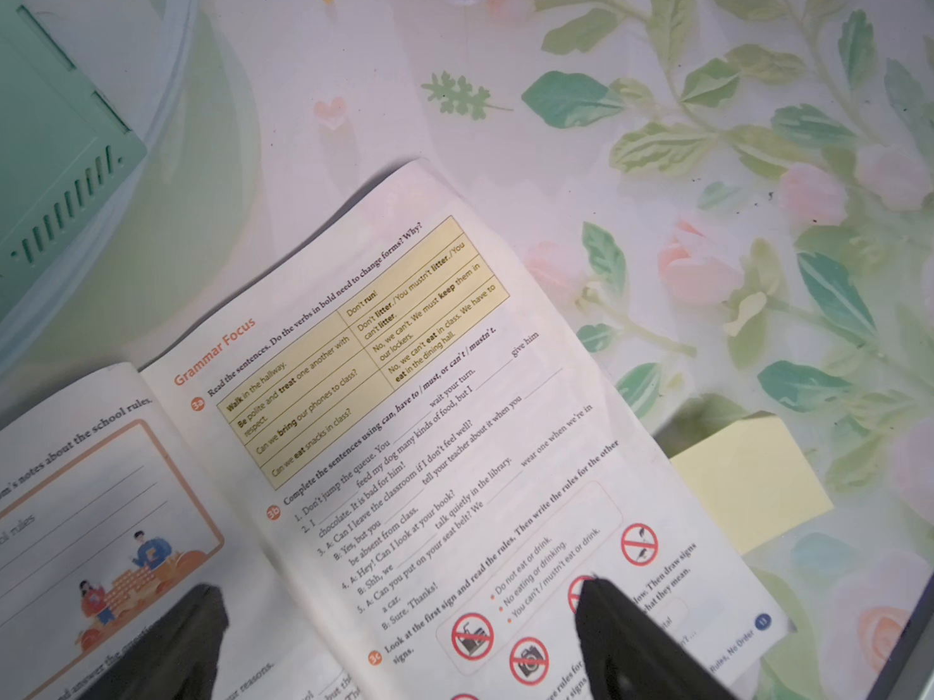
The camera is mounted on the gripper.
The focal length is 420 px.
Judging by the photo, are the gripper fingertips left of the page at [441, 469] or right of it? left
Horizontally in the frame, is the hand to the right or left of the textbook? right
